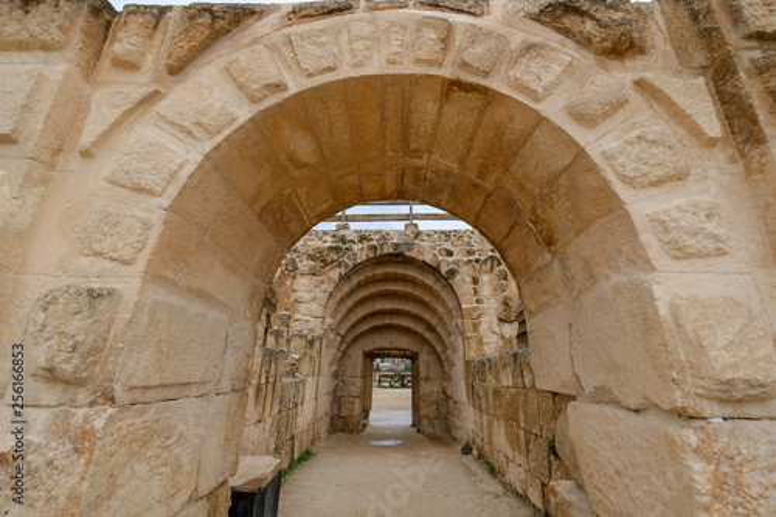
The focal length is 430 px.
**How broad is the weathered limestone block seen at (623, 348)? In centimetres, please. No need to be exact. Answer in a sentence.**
The width across the weathered limestone block seen at (623, 348) works out to 66cm.

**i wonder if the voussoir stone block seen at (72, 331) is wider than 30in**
no

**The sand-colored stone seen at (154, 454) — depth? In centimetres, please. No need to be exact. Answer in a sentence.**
Measured from the camera, the sand-colored stone seen at (154, 454) is 228cm away.

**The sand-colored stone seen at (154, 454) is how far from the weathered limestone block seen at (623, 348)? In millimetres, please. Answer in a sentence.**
The direct distance between the weathered limestone block seen at (623, 348) and the sand-colored stone seen at (154, 454) works out to 2548mm.

